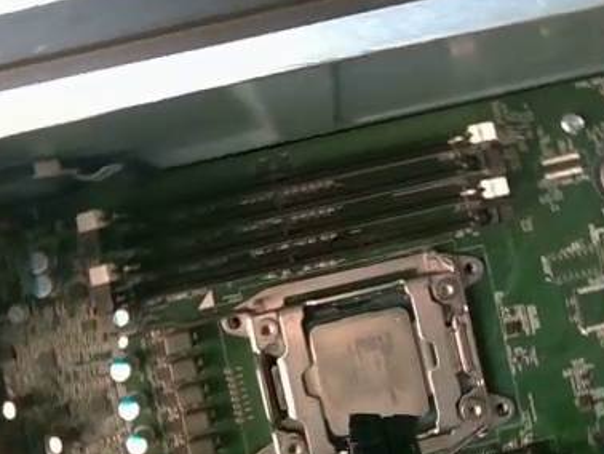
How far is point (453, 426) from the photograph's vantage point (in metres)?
0.240

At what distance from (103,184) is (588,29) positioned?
180 millimetres

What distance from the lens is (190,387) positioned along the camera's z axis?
0.245 metres

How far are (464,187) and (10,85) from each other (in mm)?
175

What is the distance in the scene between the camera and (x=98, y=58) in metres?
0.100

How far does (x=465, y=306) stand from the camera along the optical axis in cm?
23.9

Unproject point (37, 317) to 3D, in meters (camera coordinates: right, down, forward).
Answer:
(-0.103, 0.035, 0.255)

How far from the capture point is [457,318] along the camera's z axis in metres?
0.238

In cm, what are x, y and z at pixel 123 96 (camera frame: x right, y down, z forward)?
(-2.8, -2.0, 10.0)

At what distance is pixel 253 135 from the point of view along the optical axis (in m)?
0.228

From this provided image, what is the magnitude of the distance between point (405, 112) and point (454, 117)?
2.1 centimetres

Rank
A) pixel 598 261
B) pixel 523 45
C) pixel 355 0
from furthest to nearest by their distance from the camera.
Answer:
pixel 598 261
pixel 523 45
pixel 355 0

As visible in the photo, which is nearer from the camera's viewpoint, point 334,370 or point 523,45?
point 523,45

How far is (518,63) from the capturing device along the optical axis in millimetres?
197

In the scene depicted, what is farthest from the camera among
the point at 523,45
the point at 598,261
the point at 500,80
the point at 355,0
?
the point at 598,261

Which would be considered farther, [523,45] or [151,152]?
[151,152]

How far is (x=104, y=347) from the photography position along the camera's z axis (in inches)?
9.97

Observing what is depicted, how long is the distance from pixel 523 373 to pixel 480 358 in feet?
0.058

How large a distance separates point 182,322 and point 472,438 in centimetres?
12.0

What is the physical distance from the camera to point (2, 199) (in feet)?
0.781

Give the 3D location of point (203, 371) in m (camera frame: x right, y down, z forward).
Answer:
(-0.038, 0.056, 0.251)

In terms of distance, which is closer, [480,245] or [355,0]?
[355,0]

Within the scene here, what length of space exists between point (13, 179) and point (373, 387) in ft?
0.471
